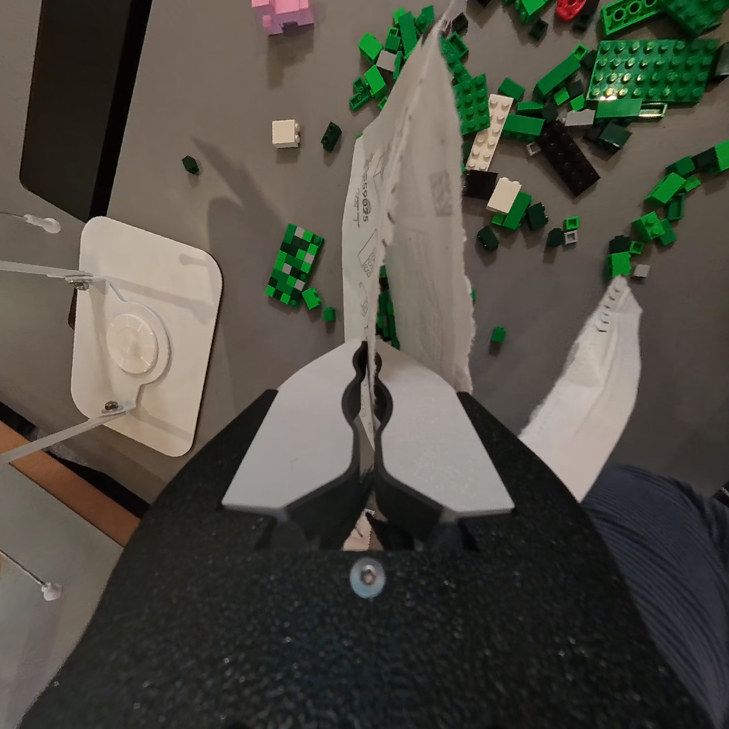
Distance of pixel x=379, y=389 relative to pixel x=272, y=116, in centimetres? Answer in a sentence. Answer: It comes to 27.3 centimetres.
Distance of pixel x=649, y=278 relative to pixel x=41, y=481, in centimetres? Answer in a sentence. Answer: It comes to 60.4 centimetres.
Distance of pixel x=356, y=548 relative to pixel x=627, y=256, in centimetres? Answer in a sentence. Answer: It comes to 33.3 centimetres.
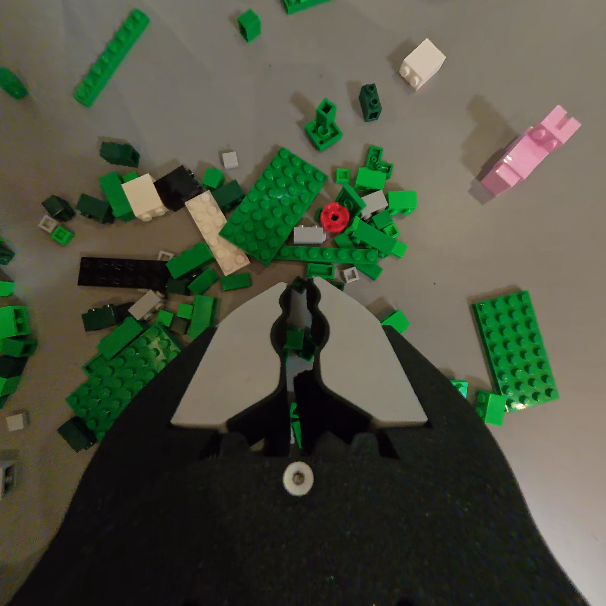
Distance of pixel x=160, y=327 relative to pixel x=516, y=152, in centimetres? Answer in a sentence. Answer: It comes to 21.6 centimetres.
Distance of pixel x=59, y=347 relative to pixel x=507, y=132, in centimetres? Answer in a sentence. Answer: It comes to 29.1 centimetres.
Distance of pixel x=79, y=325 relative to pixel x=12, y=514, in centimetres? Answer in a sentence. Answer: It comes to 10.5 centimetres.
